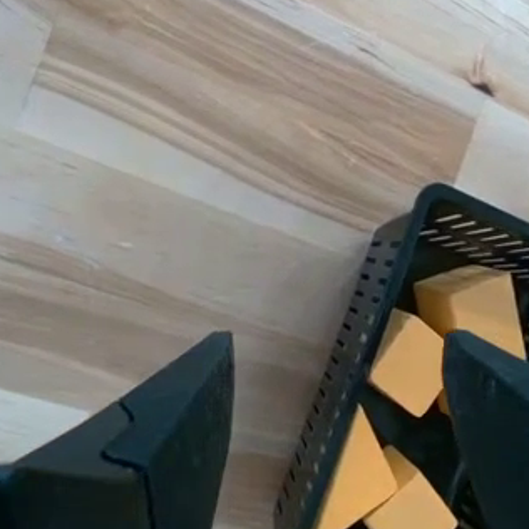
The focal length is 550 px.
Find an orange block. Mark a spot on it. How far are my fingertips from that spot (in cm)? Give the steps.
Where the fingertips would meet: pixel (347, 354), depth: about 10.9 cm
Orange block: pixel (407, 365), depth: about 20.6 cm
Forward = object depth - fingertip depth = 20.6 - 10.9 = 9.7 cm
Right of the fingertips: about 3.2 cm
Down from the fingertips: about 2.1 cm
Straight-line distance = sqrt(forward^2 + right^2 + down^2) = sqrt(9.7^2 + 3.2^2 + 2.1^2) = 10.4 cm
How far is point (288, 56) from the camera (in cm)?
21.4
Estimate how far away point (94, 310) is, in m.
0.201
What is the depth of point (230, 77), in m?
0.208
